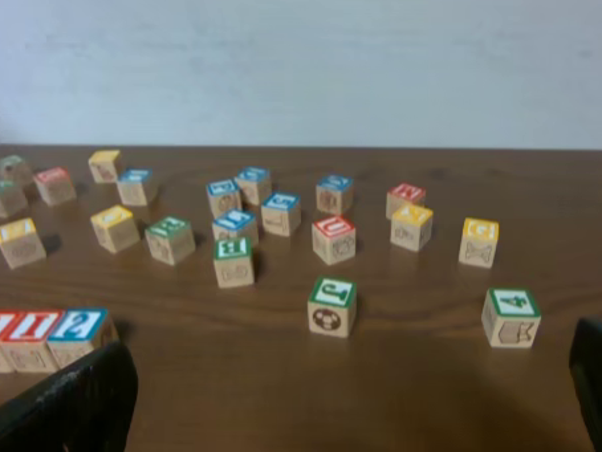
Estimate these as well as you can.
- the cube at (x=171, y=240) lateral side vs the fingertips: Left
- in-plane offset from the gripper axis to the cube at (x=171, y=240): Left 15.1 cm / down 11.2 cm
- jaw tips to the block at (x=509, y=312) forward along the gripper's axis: 17.2 cm
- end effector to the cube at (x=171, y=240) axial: 26.5 cm
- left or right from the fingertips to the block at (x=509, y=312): Right
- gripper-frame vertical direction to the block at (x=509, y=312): Down
